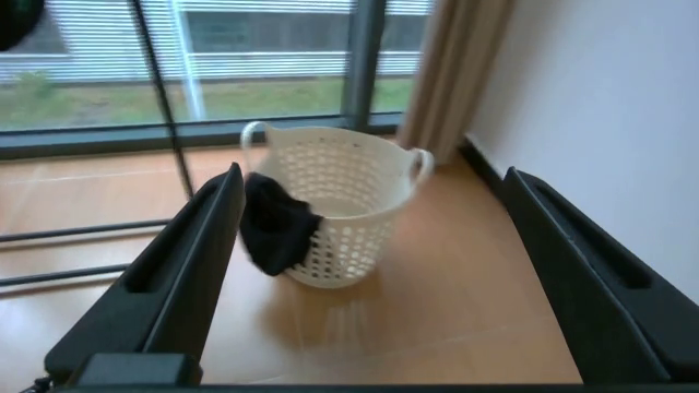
As for point (264, 238) and point (48, 119), the farther away is point (48, 119).
Comparing point (31, 198) with point (615, 25), the object at greater depth is point (31, 198).
In this image, the depth of point (82, 214) is roughly 106.9 centimeters.
In this image, the depth of point (149, 183) is roughly 119.2 centimeters.
